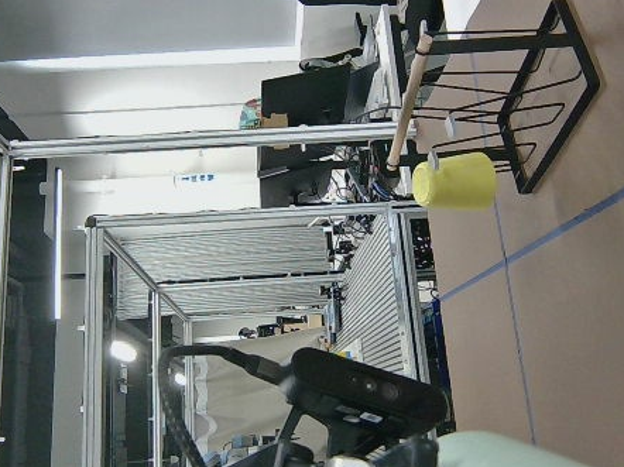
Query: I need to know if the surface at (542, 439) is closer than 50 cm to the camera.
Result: No.
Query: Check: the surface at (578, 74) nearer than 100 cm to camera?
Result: Yes.
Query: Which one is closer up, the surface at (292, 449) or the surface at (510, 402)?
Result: surface at (292, 449)
